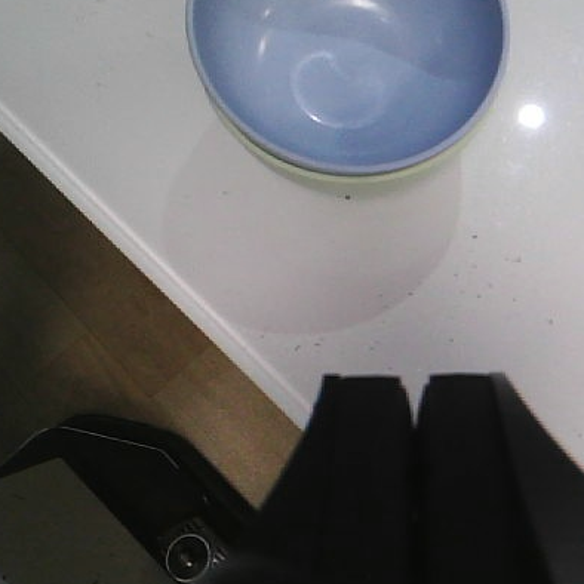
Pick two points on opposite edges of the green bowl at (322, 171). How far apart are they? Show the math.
Real size ≈ 13.4 cm
Opposite edges: (188, 37), (504, 37)
Size in the image = 504 − 188 = 316 px
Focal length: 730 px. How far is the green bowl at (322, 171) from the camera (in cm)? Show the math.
Depth = focal length × real size / size in the image = 730 × 13.4 / 316 = 31.0 cm
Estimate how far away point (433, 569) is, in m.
0.078
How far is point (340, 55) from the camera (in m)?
0.366
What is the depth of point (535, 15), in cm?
40.6
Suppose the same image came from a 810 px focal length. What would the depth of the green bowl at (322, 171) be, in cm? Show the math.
Depth = focal length × real size / size in the image = 810 × 13.4 / 316 = 34.3 cm
